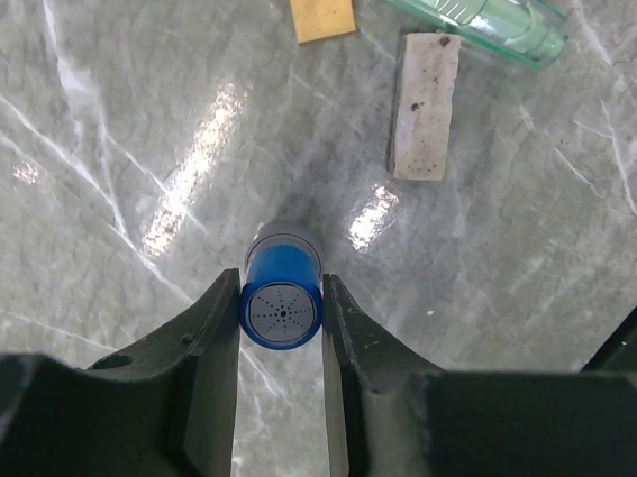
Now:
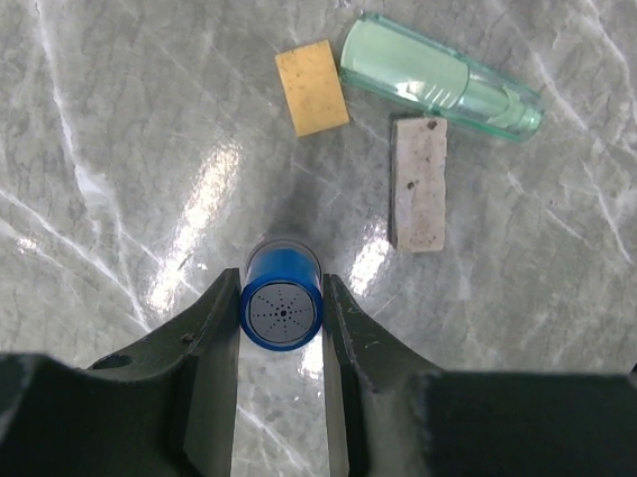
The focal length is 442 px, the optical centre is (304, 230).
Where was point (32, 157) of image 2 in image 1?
[11, 45]
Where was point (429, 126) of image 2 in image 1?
[441, 42]
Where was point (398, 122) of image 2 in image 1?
[408, 36]
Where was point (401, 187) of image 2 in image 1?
[404, 108]
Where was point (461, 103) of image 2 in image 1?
[478, 19]
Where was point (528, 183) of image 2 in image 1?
[540, 118]
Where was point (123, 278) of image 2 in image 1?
[105, 186]
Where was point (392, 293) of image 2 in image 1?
[384, 224]
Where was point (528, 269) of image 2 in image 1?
[528, 212]
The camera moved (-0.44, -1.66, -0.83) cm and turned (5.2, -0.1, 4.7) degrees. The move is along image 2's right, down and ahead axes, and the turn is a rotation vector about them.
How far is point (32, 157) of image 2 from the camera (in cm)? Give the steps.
Match in image 1: (11, 45)
Lens distortion: small
With the camera's turn undone = (11, 45) rotated by (-5.2, 0.1, -4.7) degrees = (9, 114)
Parallax in y = 114 - 157 = -43 px
Pixels from centre = 114 - 230 = -116 px
Depth = (focal length * move down - pixels from centre * move ahead) / parallax = (442 * (-1.66) - (-116) * (-0.83)) / (-43) = (-733.72 - 96.28) / (-43) = -830 / (-43) = 19.3 cm
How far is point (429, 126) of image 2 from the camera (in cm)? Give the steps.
Match in image 1: (441, 42)
Lens distortion: small
With the camera's turn undone = (441, 42) rotated by (-5.2, 0.1, -4.7) degrees = (423, 78)
Parallax in y = 78 - 126 = -48 px
Pixels from centre = 78 - 230 = -152 px
Depth = (focal length * move down - pixels from centre * move ahead) / parallax = (442 * (-1.66) - (-152) * (-0.83)) / (-48) = (-733.72 - 126.16) / (-48) = -859.88 / (-48) = 17.9 cm
